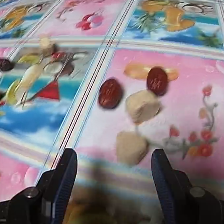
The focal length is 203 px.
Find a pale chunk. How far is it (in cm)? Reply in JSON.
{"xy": [131, 147], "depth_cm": 14.6}
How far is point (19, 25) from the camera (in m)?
0.320
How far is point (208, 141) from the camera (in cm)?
14.6
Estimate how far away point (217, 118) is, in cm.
15.5
